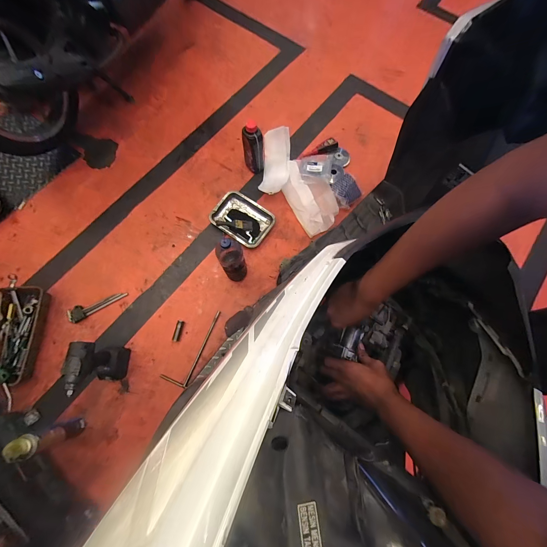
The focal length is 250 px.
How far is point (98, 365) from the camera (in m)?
0.776
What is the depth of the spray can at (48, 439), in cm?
75.1
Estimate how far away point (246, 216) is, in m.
1.060
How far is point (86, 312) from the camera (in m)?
0.970
